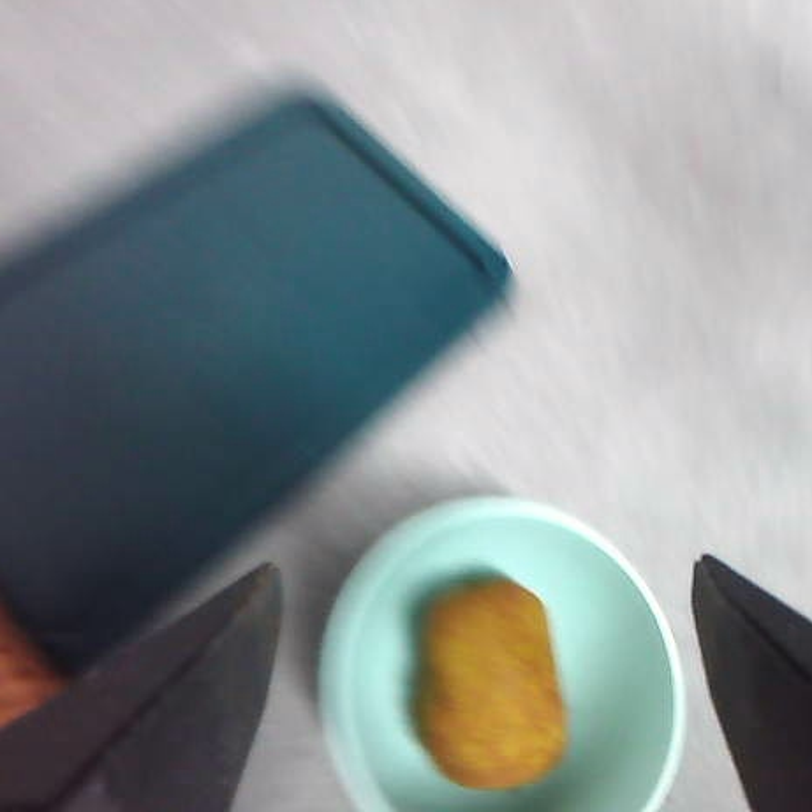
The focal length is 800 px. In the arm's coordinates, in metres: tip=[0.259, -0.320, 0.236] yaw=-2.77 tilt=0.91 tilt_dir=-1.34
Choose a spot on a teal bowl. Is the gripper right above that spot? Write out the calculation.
Teal bowl: at (615, 652)
Where the gripper would land: (399, 756)
Gap right in the picture ≈ 0.081 m
Gap up in the picture ≈ 0.035 m
Picture right, in the arm's axes = (cos(yaw), sin(yaw)) = (cos(-2.77), sin(-2.77)) = (-0.932, -0.363)
Picture up, in the arm's axes = (-sin(yaw), cos(yaw)) = (0.363, -0.932)
Move = gap right × picture right + gap up × picture up = 0.081 × (-0.932, -0.363) + 0.035 × (0.363, -0.932) = (-0.063, -0.062) m
Target = tip + move = (0.259, -0.320) + (-0.063, -0.062) = (0.196, -0.382) m
Length of the move = √((-0.063)² + (-0.062)²) = 0.088 m
Lined up (within 0.02 m)? 0.088 ≥ 0.02, so no
